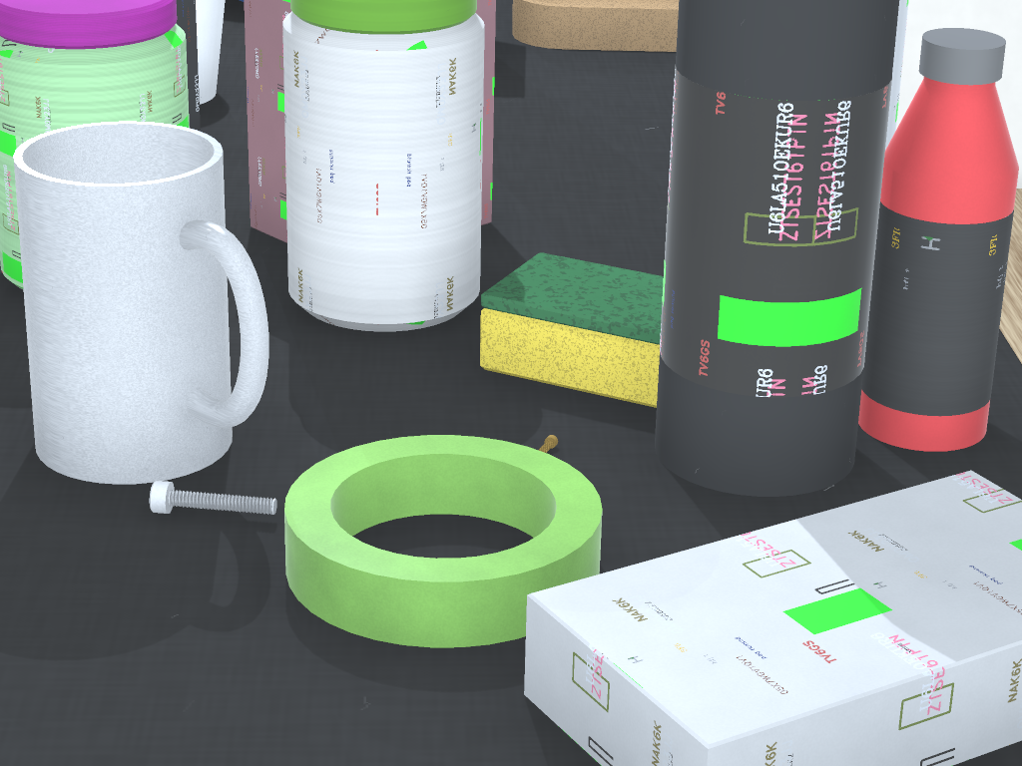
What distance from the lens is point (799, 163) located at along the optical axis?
29.24 inches

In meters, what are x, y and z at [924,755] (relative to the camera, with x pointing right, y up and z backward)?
(0.120, -0.108, -0.631)

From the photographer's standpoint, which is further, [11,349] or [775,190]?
[11,349]

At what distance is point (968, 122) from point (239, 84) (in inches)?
22.54

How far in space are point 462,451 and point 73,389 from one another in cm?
14.2

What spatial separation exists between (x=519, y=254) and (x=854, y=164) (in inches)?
11.34

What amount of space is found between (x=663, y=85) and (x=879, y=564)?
640mm

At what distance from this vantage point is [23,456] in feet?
2.67

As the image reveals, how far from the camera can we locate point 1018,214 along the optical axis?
3511mm

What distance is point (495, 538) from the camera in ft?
2.50

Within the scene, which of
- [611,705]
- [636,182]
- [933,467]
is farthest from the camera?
[636,182]

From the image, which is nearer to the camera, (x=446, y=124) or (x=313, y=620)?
(x=313, y=620)

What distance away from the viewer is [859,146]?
29.51 inches

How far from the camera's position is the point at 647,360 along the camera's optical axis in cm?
85.5

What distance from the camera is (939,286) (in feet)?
2.64

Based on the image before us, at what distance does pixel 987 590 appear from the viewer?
26.04 inches

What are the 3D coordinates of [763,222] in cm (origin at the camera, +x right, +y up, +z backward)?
(8.7, 5.5, -75.3)

